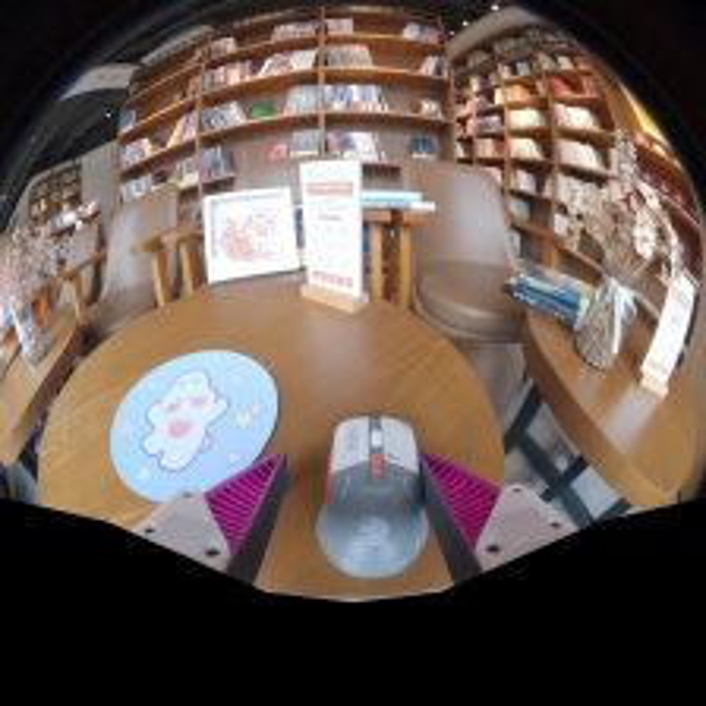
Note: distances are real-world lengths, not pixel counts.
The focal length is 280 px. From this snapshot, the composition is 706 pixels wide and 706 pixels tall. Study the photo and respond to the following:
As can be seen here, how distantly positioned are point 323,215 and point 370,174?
1.718 meters

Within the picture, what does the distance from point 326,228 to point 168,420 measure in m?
0.316

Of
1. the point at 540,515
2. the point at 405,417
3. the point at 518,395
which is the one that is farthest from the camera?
the point at 518,395

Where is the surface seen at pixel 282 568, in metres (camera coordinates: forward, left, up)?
(0.132, 0.046, -0.141)

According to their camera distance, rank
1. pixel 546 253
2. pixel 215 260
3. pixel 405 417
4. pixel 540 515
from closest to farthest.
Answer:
pixel 540 515
pixel 405 417
pixel 215 260
pixel 546 253

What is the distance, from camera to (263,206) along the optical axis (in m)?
0.759

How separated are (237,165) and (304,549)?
2292 mm

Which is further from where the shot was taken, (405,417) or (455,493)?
(405,417)

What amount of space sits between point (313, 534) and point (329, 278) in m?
0.343

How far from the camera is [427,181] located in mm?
856

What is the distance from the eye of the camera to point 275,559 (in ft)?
0.452

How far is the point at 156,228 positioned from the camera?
836 millimetres

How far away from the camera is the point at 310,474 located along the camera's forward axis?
196 mm

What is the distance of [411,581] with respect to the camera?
0.126 meters

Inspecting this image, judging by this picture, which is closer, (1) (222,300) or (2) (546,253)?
(1) (222,300)

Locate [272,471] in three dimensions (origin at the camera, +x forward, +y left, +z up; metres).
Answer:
(0.127, 0.041, -0.061)

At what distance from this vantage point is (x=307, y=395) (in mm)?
264

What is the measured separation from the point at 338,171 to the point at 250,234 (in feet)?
1.846

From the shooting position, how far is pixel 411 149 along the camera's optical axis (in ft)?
4.956

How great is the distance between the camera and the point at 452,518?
0.086 meters

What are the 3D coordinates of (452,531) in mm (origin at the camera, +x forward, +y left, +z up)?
(83, -37, -68)

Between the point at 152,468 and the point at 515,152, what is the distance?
3.166 m

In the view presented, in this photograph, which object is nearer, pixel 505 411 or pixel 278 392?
pixel 278 392
